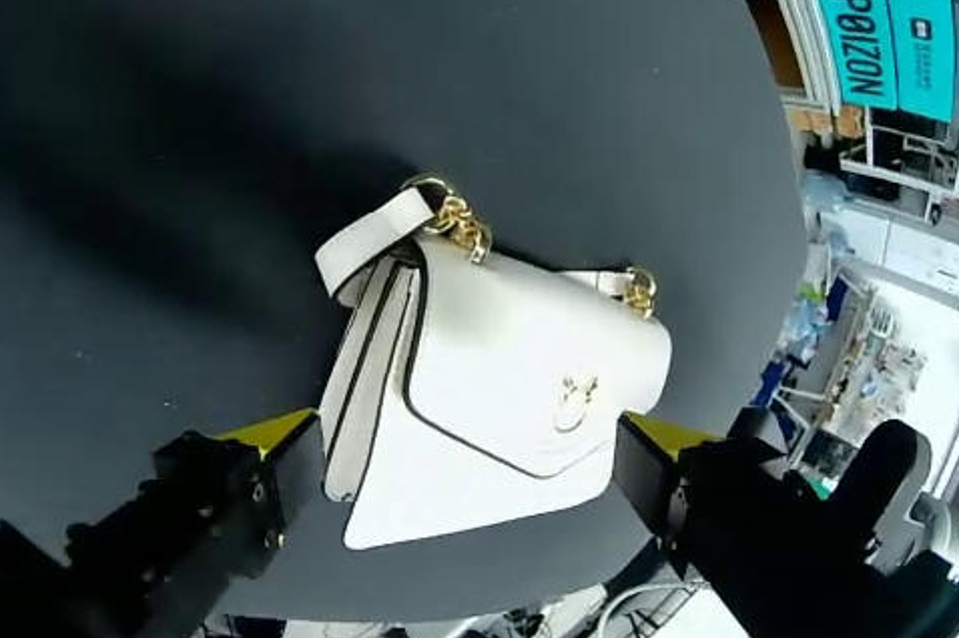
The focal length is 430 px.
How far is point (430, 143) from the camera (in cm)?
18.9
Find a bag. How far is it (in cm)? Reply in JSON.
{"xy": [490, 372], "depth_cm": 17.2}
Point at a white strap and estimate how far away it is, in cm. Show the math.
Position in the image: (342, 257)
Endpoints: (326, 287), (414, 189)
Span in pixels = √((414 − 326)² + (287 − 189)²) = 132 px
Physical span ≈ 5.2 cm
Distance = focal length × physical span / span in pixels = 430 × 5.2 / 132 = 16.9 cm
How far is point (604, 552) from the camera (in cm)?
45.9
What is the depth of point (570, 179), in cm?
23.7
